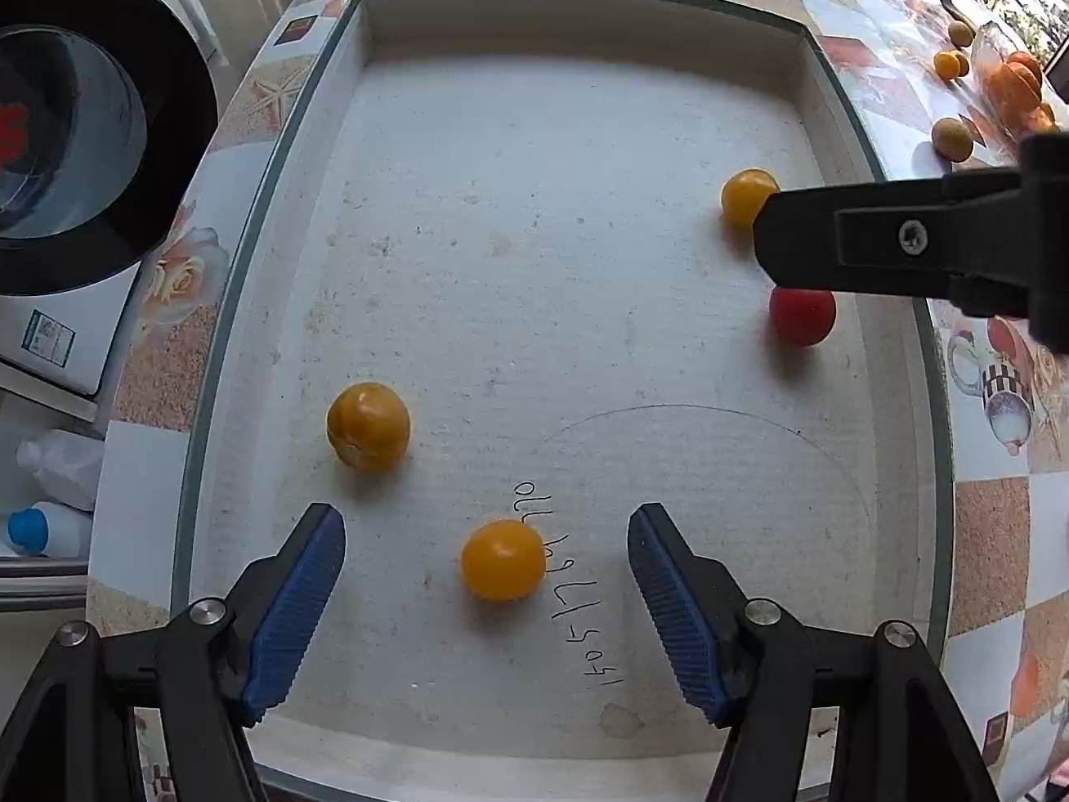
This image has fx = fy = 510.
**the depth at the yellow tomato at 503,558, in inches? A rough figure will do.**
~5in.

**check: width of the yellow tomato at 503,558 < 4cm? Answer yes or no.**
Yes.

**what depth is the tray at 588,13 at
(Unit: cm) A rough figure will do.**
~18cm.

